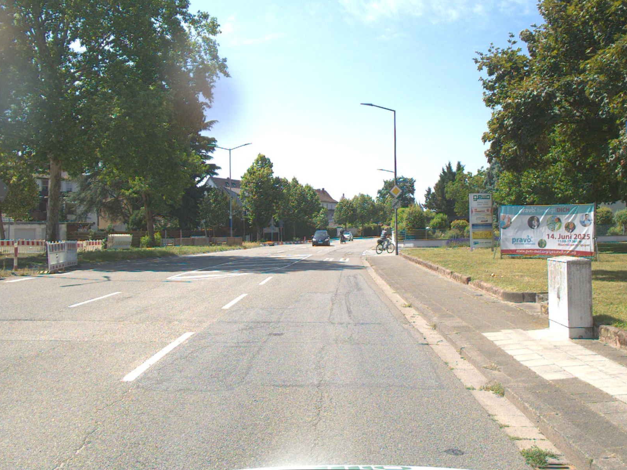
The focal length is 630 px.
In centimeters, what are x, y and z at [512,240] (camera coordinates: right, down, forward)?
(753, 19, 2376)

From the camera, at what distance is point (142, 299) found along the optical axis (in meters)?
14.2

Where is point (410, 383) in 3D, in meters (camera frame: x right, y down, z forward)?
(1.00, 1.45, 6.46)

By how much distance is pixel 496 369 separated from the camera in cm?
695

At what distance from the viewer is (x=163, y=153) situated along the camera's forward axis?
115ft

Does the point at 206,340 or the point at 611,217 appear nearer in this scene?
the point at 206,340

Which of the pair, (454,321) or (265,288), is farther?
(265,288)

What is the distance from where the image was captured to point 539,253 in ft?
76.4

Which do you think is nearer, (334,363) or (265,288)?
(334,363)

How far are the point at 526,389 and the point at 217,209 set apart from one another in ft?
222

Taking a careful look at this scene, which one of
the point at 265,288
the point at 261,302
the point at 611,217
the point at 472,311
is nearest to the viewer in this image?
the point at 472,311

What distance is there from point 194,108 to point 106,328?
2394 cm

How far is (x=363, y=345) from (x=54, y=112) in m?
25.2

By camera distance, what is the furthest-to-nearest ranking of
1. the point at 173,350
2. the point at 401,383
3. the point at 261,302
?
the point at 261,302 > the point at 173,350 > the point at 401,383

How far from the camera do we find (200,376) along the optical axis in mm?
6728

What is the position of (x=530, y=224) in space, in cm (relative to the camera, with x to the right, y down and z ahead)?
(803, -37, 2332)

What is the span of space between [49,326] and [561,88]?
36.7 feet

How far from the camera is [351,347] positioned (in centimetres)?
835

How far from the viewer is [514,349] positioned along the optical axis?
25.3 ft

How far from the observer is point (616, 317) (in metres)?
8.40

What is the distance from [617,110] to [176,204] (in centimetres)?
5796

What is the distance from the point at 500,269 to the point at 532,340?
10.2 meters

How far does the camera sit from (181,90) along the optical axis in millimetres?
32054
